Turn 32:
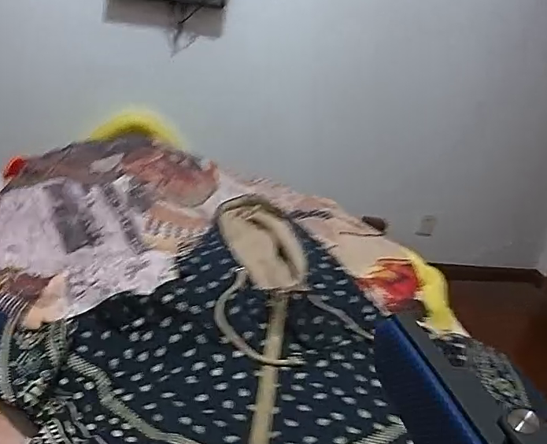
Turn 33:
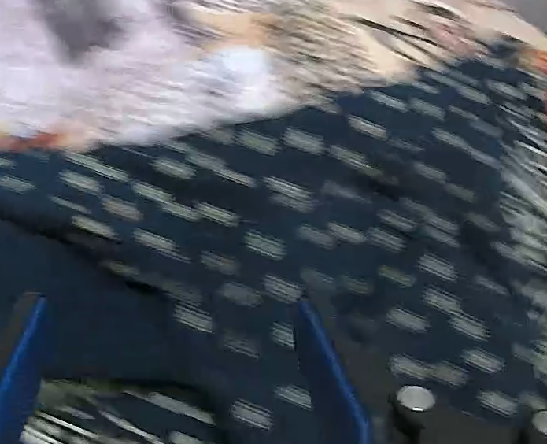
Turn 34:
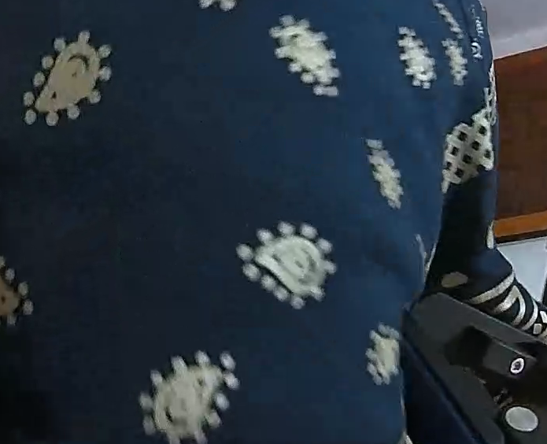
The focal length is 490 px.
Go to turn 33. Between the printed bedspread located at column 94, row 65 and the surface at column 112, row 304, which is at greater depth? Depth comparison of the printed bedspread located at column 94, row 65 and the surface at column 112, row 304: the farther is the printed bedspread located at column 94, row 65.
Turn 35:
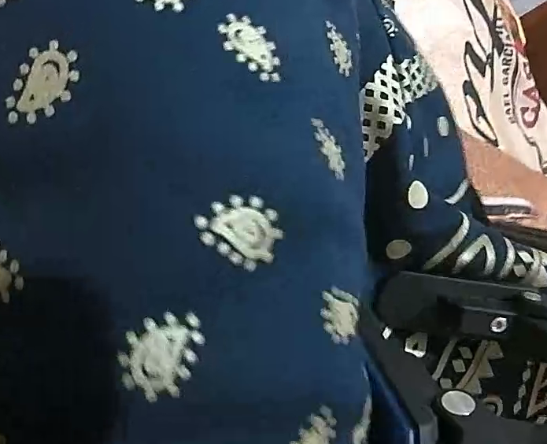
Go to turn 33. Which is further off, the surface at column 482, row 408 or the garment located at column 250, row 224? Of the pair the surface at column 482, row 408 and the garment located at column 250, row 224, the one farther out is the garment located at column 250, row 224.
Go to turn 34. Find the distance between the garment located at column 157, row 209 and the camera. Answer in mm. The garment located at column 157, row 209 sits 59 millimetres from the camera.
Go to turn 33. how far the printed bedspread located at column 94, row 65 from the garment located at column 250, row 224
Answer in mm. The straight-line distance between the printed bedspread located at column 94, row 65 and the garment located at column 250, row 224 is 222 millimetres.
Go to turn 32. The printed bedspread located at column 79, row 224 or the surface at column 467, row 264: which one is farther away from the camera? Between the printed bedspread located at column 79, row 224 and the surface at column 467, row 264, the more distant from the lens is the surface at column 467, row 264.
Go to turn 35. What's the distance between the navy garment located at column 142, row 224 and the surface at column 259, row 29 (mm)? Straight-line distance, the navy garment located at column 142, row 224 to the surface at column 259, row 29: 42 millimetres.
